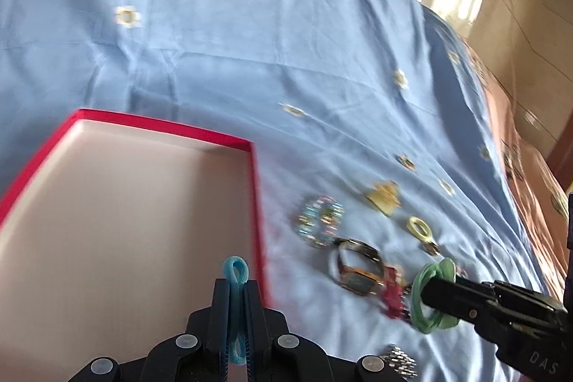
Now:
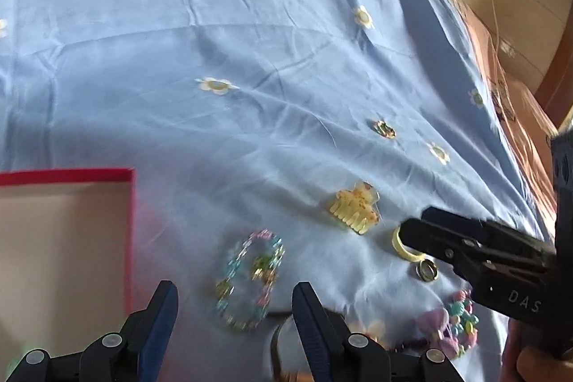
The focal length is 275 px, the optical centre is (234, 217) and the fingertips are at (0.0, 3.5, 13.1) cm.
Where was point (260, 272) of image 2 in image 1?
[328, 218]
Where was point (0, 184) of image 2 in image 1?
[140, 126]
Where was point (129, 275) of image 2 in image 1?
[255, 201]
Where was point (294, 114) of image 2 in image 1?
[347, 139]
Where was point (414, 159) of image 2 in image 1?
[426, 182]
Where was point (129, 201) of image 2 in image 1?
[251, 160]
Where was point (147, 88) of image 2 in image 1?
[247, 100]
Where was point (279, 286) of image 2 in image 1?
[339, 229]
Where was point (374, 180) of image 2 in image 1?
[397, 187]
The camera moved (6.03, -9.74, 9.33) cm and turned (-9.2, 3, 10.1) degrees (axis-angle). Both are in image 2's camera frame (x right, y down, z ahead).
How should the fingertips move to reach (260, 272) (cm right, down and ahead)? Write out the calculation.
Match in image 1: (328, 218)
Lens distortion: small
With the camera's turn undone = (328, 218) rotated by (9.2, -3, -10.1) degrees = (309, 159)
Shift in y = 159 − 272 = -113 px
Pixels from centre = 159 − 217 = -58 px
Depth = (focal length × move down − pixels from centre × move ahead) ÷ shift = (275 × (-9.74) − (-58) × 9.33) ÷ (-113) = (-2678.5 − (-541.14)) ÷ (-113) = -2137.36 ÷ (-113) = 18.9 cm
Right of the camera = (x − centre x) × depth ÷ focal length = (260 − 234) × 18.9 ÷ 275 = 1.8 cm
Down from the camera = (y − centre y) × depth ÷ focal length = (272 − 217) × 18.9 ÷ 275 = 3.8 cm
Offset = (right, down, depth) − fingertips = (1.8, 3.8, 18.9) − (0.0, 3.5, 13.1) = (1.8, 0.3, 5.8) cm
Is that point where the fingertips would close? no
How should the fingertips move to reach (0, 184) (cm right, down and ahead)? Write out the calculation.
Match in image 1: (140, 126)
Lens distortion: too large to triangulate
Depth by eye ≈ 16.8 cm
Right of the camera ≈ -19.7 cm
Down from the camera ≈ -2.8 cm
Offset = (right, down, depth) − fingertips = (-19.7, -2.8, 16.8) − (0.0, 3.5, 13.1) = (-19.7, -6.3, 3.7) cm
Is that point where the fingertips would close? no
